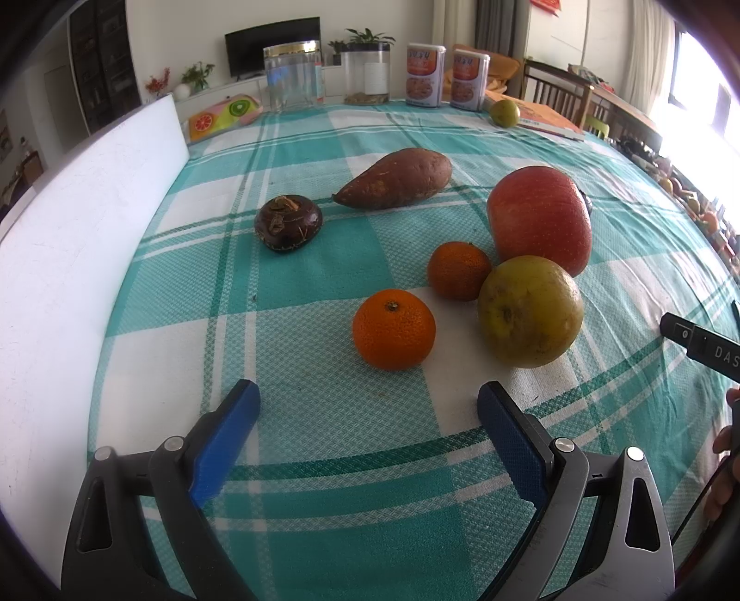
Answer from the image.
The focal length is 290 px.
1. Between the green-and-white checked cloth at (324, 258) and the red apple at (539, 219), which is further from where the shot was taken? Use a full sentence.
Of the pair the red apple at (539, 219) and the green-and-white checked cloth at (324, 258), the one farther out is the green-and-white checked cloth.
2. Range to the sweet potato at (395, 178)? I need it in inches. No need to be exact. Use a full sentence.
Seen from the camera, the sweet potato at (395, 178) lies at a depth of 7 in.
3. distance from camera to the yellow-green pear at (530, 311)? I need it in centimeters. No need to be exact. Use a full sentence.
In this image, the depth of the yellow-green pear at (530, 311) is roughly 9 cm.
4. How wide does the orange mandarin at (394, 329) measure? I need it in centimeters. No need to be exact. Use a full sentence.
The breadth of the orange mandarin at (394, 329) is about 3 cm.
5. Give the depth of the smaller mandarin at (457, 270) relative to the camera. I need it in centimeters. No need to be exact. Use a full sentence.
The smaller mandarin at (457, 270) is at a depth of 13 cm.
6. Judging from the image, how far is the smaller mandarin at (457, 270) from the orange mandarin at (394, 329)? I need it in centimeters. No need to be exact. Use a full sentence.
A straight line from the smaller mandarin at (457, 270) to the orange mandarin at (394, 329) would be 5 cm long.
